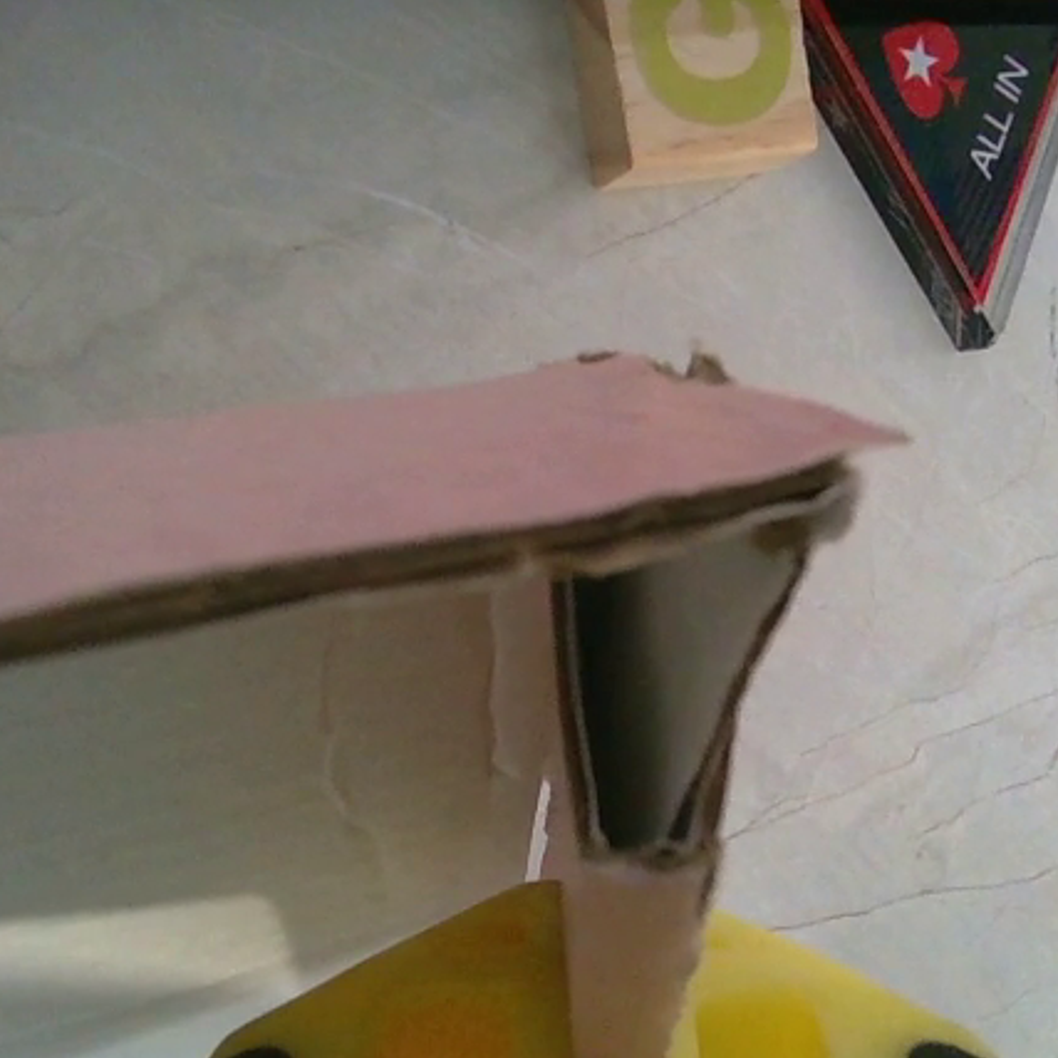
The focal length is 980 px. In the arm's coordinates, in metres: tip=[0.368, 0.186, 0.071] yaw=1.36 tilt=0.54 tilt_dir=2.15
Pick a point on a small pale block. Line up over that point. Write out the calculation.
Small pale block: at (687, 63)
Going straight down, the gripper lands at: (453, 789)
Gap right in the picture ≈ 0.031 m
Gap up in the picture ≈ 0.101 m
Picture right, in the arm's axes = (cos(yaw), sin(yaw)) = (cos(1.36), sin(1.36)) = (0.209, 0.978)
Picture up, in the arm's axes = (-sin(yaw), cos(yaw)) = (-0.978, 0.209)
Move = gap right × picture right + gap up × picture up = 0.031 × (0.209, 0.978) + 0.101 × (-0.978, 0.209) = (-0.092, 0.051) m
Target = tip + move = (0.368, 0.186) + (-0.092, 0.051) = (0.276, 0.237) m
Distance to move = √((-0.092)² + 0.051²) = 0.105 m
Lined up already (within 0.02 m)? 0.105 ≥ 0.02, so no
